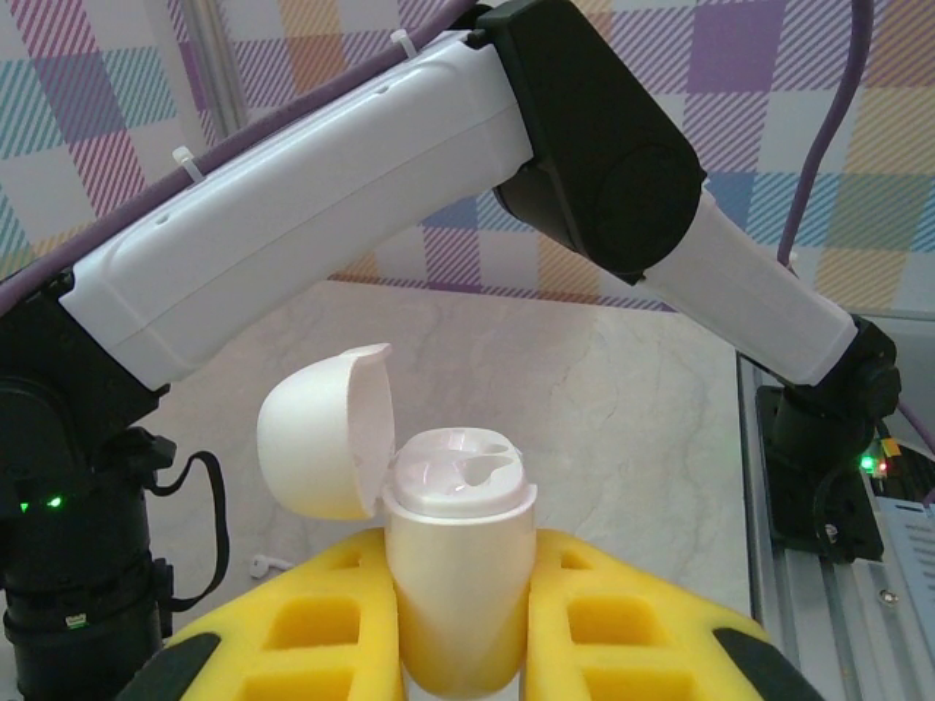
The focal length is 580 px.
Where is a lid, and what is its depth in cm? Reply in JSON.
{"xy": [326, 434], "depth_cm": 6.9}
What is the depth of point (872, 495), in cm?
44.9
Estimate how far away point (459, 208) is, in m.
0.825
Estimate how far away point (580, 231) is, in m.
0.238
